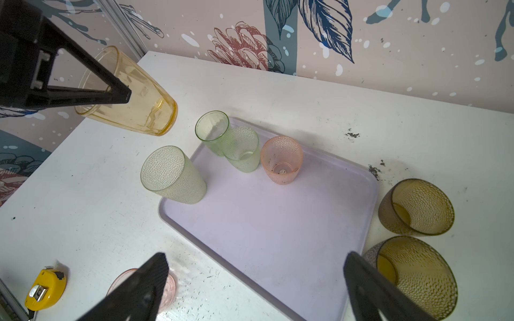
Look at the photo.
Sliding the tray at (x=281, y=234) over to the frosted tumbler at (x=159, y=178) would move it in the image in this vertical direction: up.
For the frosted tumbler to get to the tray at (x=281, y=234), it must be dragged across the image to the right.
